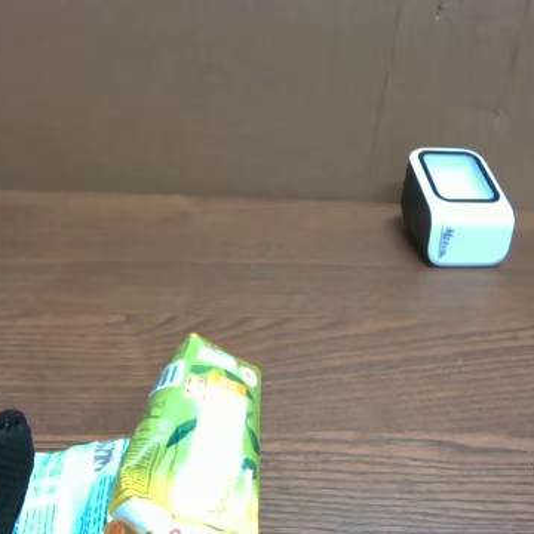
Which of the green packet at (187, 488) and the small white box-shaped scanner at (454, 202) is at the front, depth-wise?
the green packet

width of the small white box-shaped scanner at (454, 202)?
11.2 cm

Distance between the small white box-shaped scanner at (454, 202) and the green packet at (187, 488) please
38.1 cm

